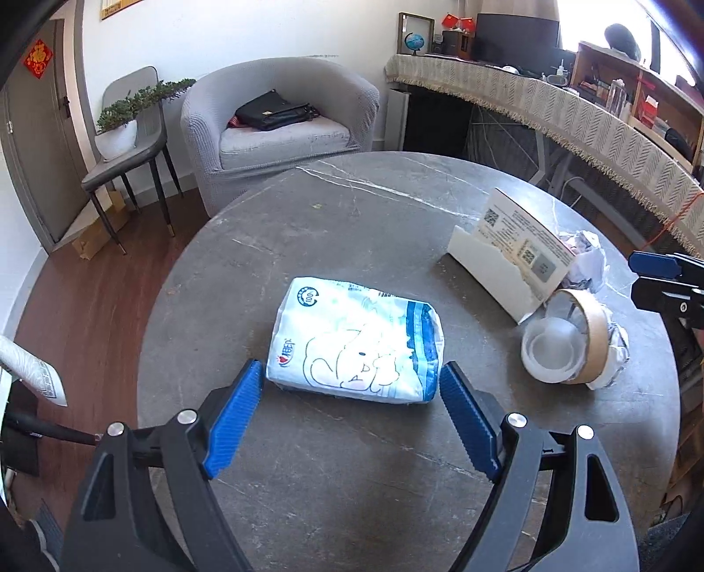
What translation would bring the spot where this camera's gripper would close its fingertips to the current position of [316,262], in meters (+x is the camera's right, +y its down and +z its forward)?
(-0.022, -0.053, 0.044)

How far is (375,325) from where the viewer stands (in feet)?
0.40

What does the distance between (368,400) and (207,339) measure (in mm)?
92

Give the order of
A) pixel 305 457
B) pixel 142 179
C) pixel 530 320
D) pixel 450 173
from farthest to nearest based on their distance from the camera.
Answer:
pixel 142 179 > pixel 450 173 > pixel 530 320 > pixel 305 457

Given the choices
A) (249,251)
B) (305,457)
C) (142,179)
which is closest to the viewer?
(305,457)

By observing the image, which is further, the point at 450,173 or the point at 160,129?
the point at 160,129

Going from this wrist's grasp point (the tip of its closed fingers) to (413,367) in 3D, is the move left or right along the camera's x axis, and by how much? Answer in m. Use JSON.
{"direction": "right", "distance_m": 0.028}

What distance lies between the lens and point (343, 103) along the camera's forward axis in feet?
2.79

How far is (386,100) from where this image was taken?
1306 millimetres

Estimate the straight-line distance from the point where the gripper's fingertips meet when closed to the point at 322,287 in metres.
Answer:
0.04

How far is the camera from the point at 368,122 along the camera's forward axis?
849 millimetres

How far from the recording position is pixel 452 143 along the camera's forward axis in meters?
1.38

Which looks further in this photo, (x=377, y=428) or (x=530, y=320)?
(x=530, y=320)

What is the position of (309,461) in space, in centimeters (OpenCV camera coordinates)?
(-1.7, 7.2, 9.7)

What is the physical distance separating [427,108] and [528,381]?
1516mm

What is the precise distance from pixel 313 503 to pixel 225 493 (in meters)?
0.04

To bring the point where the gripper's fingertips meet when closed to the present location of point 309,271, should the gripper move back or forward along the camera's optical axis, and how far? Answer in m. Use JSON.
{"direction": "forward", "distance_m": 0.039}

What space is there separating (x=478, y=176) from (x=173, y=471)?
36.9 cm

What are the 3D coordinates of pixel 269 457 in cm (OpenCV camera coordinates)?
(-3.5, 7.2, 9.7)

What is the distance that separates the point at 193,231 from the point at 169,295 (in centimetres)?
110.0

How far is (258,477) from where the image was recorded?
0.09 meters

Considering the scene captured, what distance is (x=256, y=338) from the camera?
136 millimetres

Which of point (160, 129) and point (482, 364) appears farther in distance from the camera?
point (160, 129)

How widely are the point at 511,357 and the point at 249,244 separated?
0.618 ft

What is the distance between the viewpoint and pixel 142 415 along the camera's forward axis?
0.10 meters

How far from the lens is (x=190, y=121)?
596 mm

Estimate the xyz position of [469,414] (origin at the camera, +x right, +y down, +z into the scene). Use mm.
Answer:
(41, 42, 79)
